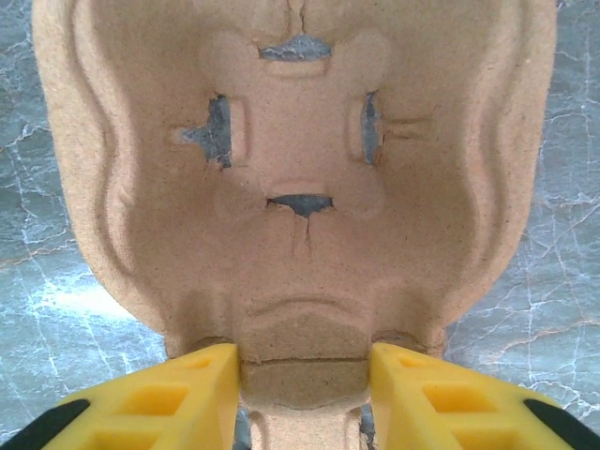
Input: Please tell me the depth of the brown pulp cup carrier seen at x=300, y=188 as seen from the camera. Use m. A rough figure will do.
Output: About 0.12 m
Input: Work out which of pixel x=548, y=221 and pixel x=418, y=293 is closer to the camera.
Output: Pixel x=418, y=293
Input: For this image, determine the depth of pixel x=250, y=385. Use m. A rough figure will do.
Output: About 0.09 m
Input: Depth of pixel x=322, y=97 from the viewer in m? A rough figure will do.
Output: About 0.11 m
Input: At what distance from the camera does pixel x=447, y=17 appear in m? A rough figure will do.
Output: About 0.08 m
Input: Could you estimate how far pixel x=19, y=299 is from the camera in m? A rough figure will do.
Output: About 0.13 m
